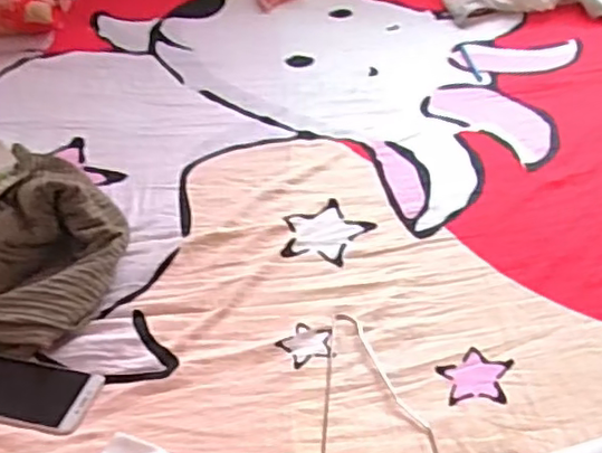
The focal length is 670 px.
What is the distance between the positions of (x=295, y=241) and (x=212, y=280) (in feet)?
0.389

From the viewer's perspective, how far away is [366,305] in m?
0.773

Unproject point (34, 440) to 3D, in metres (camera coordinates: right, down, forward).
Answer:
(-0.256, 0.207, 0.661)

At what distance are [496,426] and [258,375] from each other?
252mm

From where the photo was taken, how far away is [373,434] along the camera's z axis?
640mm

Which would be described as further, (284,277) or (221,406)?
(284,277)

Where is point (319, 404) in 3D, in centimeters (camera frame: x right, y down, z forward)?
(1.9, 18.2, 67.1)

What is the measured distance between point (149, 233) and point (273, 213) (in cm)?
16.0

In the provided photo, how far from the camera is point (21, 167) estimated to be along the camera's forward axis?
3.051 ft

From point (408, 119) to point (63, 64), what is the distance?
23.61 inches

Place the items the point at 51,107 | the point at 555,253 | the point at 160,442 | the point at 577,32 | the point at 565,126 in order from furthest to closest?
the point at 577,32 > the point at 51,107 > the point at 565,126 > the point at 555,253 > the point at 160,442

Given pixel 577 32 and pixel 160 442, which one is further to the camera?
pixel 577 32

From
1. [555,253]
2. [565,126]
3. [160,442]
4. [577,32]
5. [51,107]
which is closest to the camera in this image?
[160,442]

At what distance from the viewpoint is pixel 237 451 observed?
24.80 inches

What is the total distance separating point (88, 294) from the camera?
76.6 centimetres

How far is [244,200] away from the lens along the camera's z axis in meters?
0.914

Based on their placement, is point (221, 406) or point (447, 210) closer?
point (221, 406)

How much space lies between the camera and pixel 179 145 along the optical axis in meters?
1.033

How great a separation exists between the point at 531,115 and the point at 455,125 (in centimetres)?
12.6

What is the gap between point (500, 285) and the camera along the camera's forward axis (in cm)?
77.7

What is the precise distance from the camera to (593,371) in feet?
2.191

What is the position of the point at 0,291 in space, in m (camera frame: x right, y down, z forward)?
(-0.337, 0.075, 0.792)

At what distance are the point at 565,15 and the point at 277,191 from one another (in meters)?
0.768
